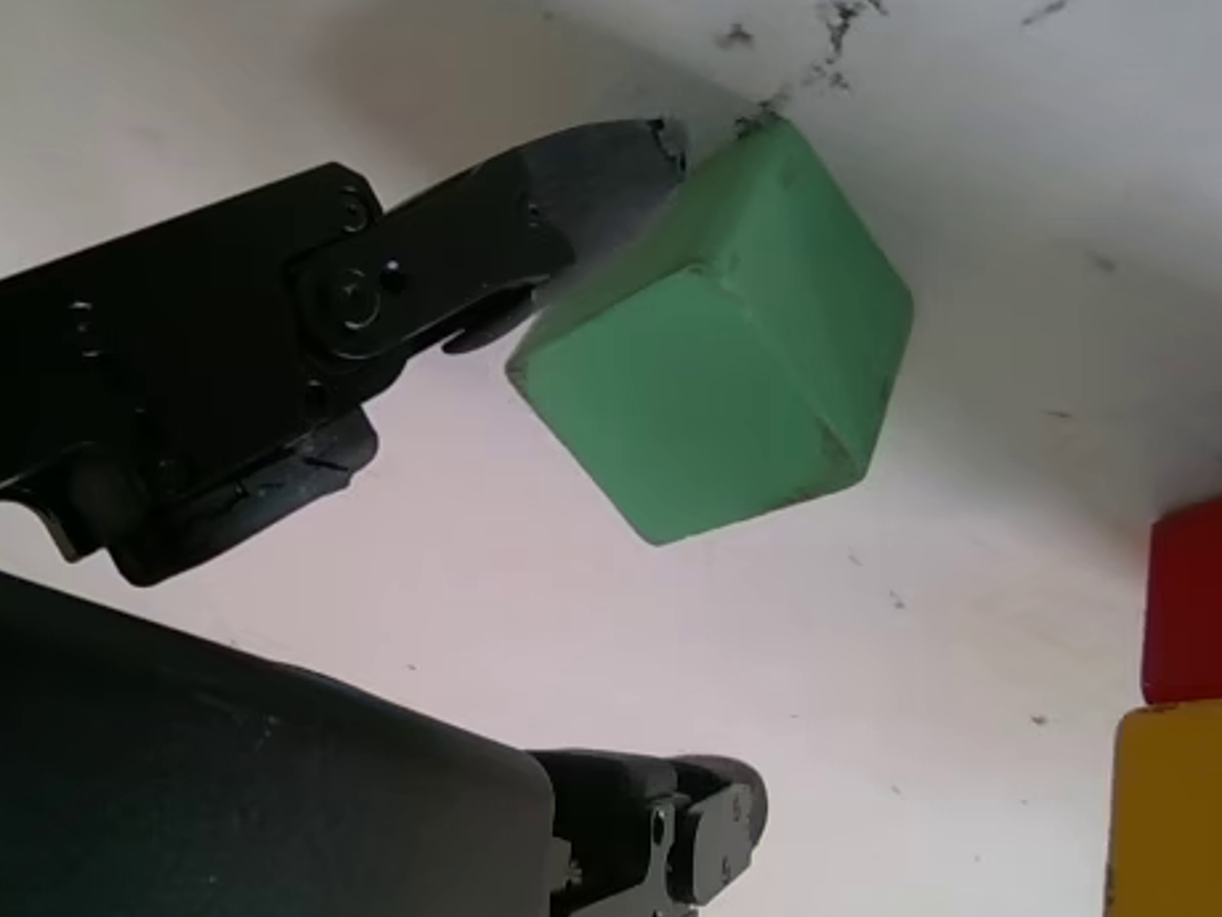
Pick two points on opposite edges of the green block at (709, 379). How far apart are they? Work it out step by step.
True span ≈ 6.7 cm
Opposite edges: (593, 478), (875, 239)
Span in pixels = sqrt((875 - 593)^2 + (478 - 239)^2) = 370 px
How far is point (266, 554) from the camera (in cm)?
37.3
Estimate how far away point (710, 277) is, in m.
0.158
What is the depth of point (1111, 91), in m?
0.159
